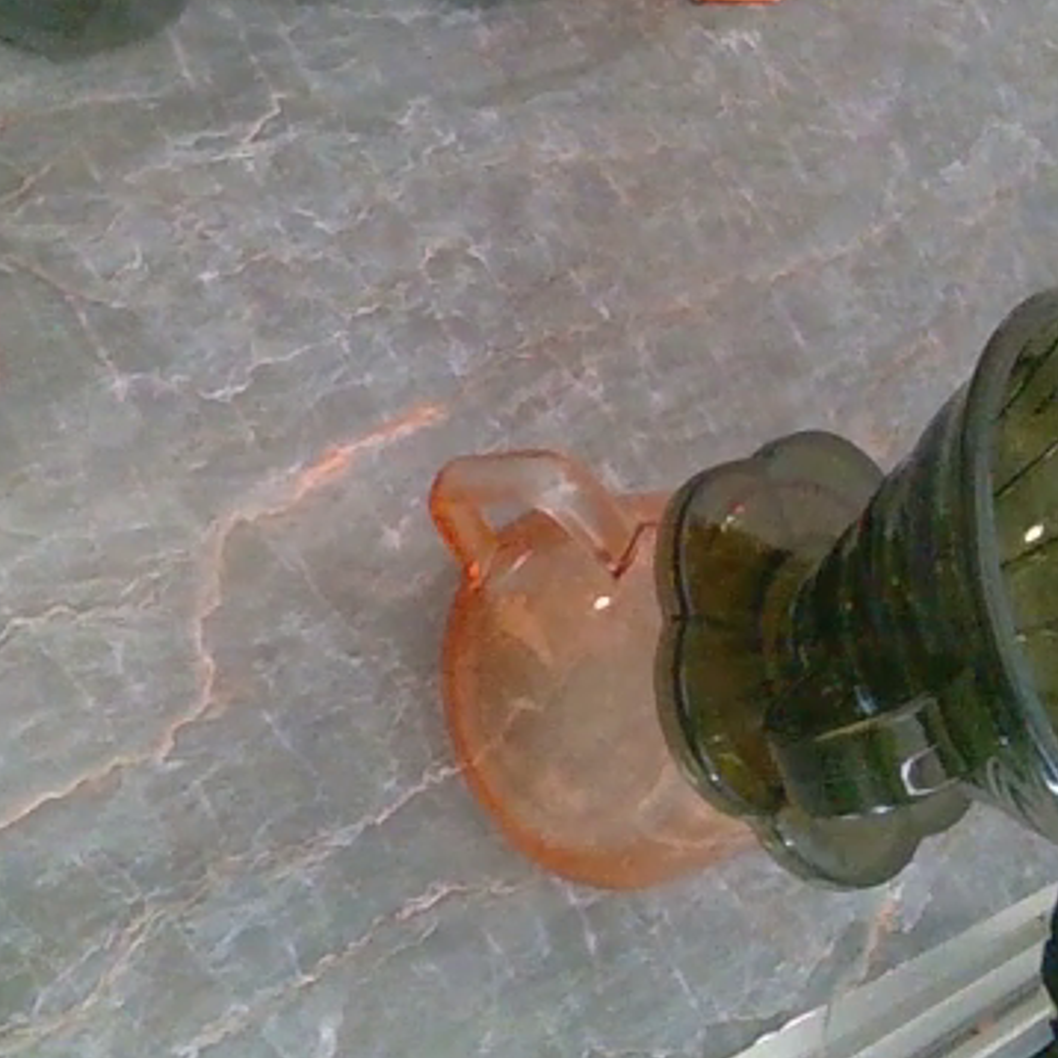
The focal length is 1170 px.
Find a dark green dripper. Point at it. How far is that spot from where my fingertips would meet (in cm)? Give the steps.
Where the fingertips would meet: at (478, 929), depth: about 9.4 cm
Dark green dripper: at (1053, 616), depth: about 23.5 cm
Forward = object depth - fingertip depth = 23.5 - 9.4 = 14.1 cm
Right of the fingertips: about 11.8 cm
Down from the fingertips: about -1.1 cm
Distance = sqrt(forward^2 + right^2 + down^2) = sqrt(14.1^2 + 11.8^2 + (-1.1)^2) = 18.4 cm
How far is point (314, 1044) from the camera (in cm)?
26.0
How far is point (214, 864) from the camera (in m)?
0.26
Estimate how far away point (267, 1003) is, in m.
0.26
